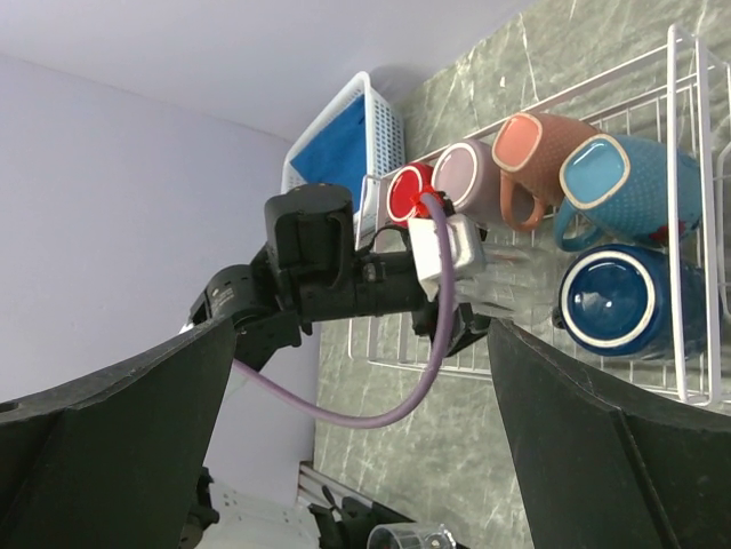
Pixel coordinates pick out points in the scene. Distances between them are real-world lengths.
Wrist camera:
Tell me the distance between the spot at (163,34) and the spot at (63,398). About 805 mm.
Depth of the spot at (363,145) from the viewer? About 812 mm.
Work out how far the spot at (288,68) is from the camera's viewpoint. About 782 mm.
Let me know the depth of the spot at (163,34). About 716 mm.
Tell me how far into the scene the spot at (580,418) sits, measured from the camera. About 82 mm.
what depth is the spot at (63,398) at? About 81 mm.
